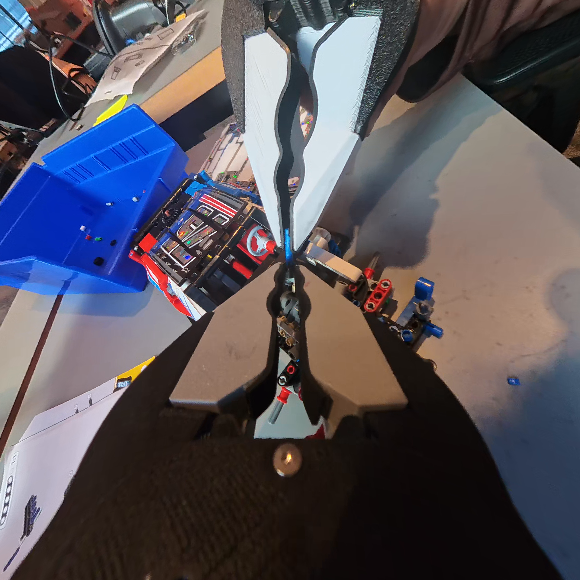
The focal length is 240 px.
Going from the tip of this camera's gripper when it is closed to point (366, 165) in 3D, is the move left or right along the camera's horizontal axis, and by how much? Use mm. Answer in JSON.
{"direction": "right", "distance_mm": 73}

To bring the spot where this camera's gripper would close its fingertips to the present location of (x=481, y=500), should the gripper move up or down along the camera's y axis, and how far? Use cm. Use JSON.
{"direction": "down", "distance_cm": 5.6}

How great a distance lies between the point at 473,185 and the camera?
0.179 metres

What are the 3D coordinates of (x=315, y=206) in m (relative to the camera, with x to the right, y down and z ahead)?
(0.013, -0.044, 0.128)

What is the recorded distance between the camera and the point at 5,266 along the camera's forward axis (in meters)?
0.244

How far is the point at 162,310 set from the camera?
26.6cm

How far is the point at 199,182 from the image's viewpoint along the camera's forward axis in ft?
0.853

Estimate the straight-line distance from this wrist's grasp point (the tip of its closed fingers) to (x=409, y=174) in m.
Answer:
0.142

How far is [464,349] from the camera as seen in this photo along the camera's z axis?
0.140m

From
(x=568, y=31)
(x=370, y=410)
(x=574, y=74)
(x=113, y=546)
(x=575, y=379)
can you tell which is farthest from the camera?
(x=574, y=74)

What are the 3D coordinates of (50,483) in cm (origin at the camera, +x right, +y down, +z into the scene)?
(-22.0, 17.8, 22.4)

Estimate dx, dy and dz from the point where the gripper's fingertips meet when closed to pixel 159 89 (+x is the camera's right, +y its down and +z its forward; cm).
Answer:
(-18.6, -27.1, 19.5)

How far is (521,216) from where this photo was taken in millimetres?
156

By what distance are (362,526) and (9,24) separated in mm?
7501

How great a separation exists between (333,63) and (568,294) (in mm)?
167

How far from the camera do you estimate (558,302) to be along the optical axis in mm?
131

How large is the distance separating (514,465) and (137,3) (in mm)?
810

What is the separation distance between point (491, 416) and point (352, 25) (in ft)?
0.623

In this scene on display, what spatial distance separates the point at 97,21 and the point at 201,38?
0.299m

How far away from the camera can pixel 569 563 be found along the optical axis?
9.6 centimetres

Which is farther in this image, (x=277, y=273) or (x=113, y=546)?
(x=277, y=273)

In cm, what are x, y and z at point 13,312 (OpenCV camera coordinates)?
(-49.7, 4.0, 43.7)

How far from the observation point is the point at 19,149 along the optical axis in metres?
1.517

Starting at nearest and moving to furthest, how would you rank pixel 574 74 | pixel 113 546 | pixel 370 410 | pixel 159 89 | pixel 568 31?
pixel 113 546
pixel 370 410
pixel 568 31
pixel 159 89
pixel 574 74

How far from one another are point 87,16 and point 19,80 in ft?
10.970

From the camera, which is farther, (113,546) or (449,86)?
(449,86)

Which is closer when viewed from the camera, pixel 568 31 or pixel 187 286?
pixel 187 286
